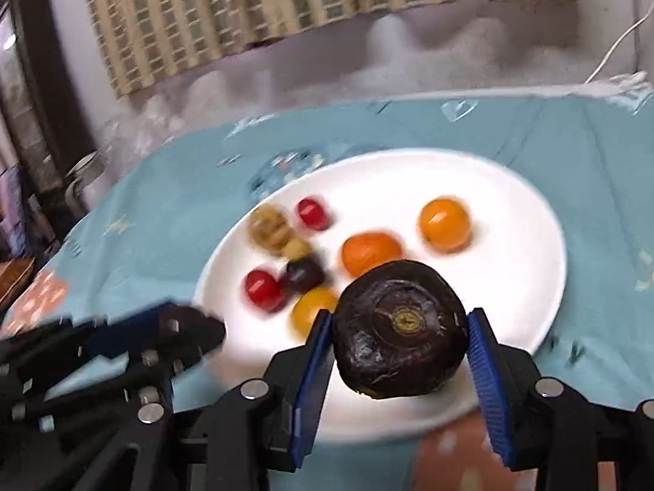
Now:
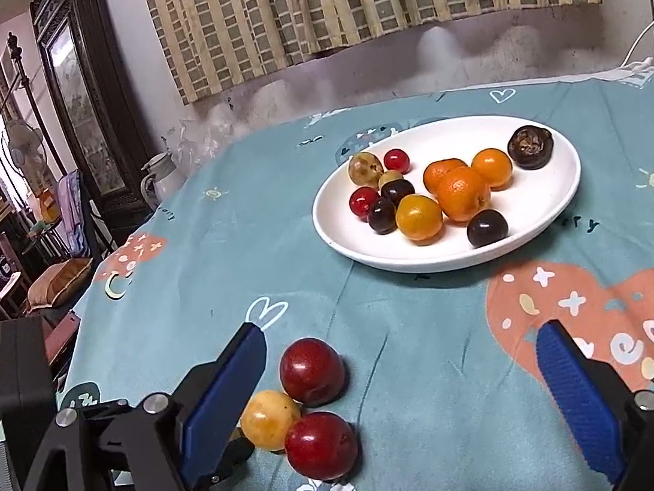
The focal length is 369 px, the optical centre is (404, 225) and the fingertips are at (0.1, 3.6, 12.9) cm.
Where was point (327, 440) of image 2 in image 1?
out of view
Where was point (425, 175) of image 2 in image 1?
[343, 254]
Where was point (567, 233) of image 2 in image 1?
[538, 365]
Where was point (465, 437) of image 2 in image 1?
out of view
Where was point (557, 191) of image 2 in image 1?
[528, 293]
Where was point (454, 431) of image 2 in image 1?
out of view
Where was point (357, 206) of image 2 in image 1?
[250, 296]
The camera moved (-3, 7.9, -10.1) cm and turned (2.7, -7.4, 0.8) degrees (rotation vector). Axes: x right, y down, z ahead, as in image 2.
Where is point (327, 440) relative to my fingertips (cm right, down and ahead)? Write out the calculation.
Same point in image 1: out of view, so can't triangulate
Depth by eye: about 16.0 cm
Right of the camera: about -3.8 cm
Down from the camera: about 10.8 cm
Offset = (right, down, depth) - fingertips = (-3.8, 10.8, 16.0) - (0.1, 3.6, 12.9) = (-3.9, 7.2, 3.1) cm
Between the fingers? no
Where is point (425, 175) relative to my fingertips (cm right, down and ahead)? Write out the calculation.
Same point in image 1: (343, 254)
Lens distortion: small
Corrected for the turn = (343, 254) rotated by (-2.7, 7.4, -0.8) degrees = (392, 272)
Disparity in y = 272 - 175 = 97 px
Pixels from centre = 272 - 225 = 47 px
Depth = (focal length * move down - pixels from centre * move ahead) / disparity = (369 * 7.9 - 47 * (-10.1)) / 97 = (2915.1 - (-474.7)) / 97 = 3389.8 / 97 = 34.9 cm
Right of the camera = (x - centre x) * depth / focal length = (425 - 404) * 34.9 / 369 = 2.0 cm
Down from the camera = (y - centre y) * depth / focal length = (175 - 225) * 34.9 / 369 = -4.7 cm
Offset = (right, down, depth) - fingertips = (2.0, -4.7, 34.9) - (0.1, 3.6, 12.9) = (1.9, -8.3, 22.0) cm
Between the fingers? no
